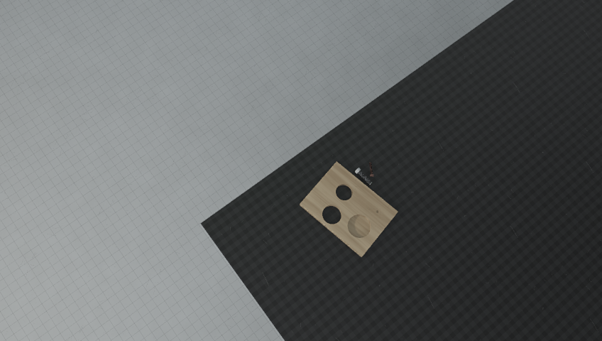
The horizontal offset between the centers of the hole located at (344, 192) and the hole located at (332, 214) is 2.0 inches.
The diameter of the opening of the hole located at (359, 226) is 1.8 inches.
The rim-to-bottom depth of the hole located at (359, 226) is 0.3 inches.
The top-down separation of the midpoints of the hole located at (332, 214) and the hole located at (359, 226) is 2.3 inches.
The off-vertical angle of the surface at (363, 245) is 90 deg.
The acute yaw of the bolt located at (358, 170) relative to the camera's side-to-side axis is 46 deg.
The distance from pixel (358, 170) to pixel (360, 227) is 4.6 inches.
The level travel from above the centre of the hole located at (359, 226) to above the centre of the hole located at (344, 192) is 2.9 inches.
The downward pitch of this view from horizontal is 74 deg.
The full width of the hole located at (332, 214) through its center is 1.5 inches.
